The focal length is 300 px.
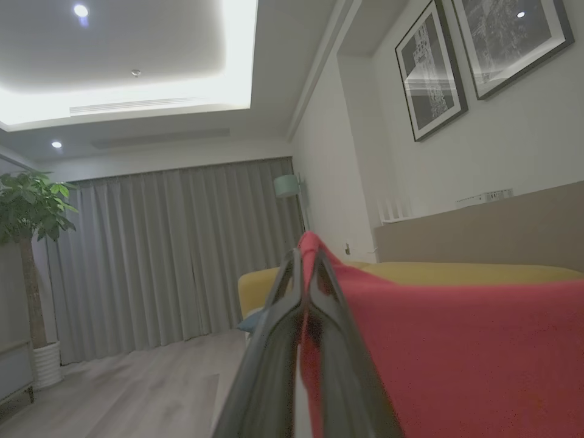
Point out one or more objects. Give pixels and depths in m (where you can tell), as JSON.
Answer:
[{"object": "red cloth", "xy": [523, 352]}, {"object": "yellow sofa", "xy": [463, 273], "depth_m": 0.915}, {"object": "potted plant", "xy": [24, 213], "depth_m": 2.596}]

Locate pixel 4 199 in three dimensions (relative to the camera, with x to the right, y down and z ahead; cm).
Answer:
(-243.2, -16.4, 251.3)

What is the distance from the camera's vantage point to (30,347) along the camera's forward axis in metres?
2.335

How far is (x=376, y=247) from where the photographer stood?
1976mm

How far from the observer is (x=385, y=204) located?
2.034 m

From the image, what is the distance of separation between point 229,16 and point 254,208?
7.046 feet

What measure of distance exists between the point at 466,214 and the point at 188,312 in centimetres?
328.8

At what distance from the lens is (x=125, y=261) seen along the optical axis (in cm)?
350.6

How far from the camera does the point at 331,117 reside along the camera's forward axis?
2.449m

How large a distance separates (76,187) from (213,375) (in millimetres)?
2795

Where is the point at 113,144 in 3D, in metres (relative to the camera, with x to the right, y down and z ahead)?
(-2.068, -0.864, 3.520)

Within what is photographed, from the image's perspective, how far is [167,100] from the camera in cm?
306.6

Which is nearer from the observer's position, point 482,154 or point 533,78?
point 533,78

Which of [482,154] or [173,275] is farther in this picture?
[173,275]

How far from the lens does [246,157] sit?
391.1cm

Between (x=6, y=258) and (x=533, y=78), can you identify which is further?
(x=6, y=258)

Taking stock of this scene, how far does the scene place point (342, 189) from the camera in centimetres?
242.9

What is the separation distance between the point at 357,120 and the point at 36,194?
280.8 cm
